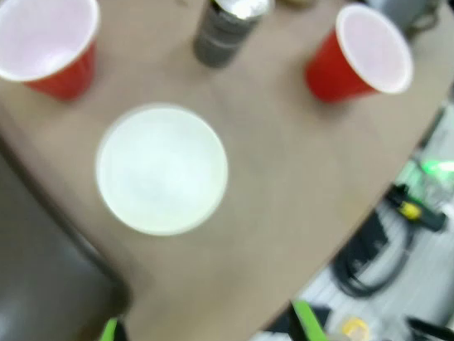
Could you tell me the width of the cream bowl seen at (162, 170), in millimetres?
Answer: 107
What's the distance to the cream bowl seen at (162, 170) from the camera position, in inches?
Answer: 9.6
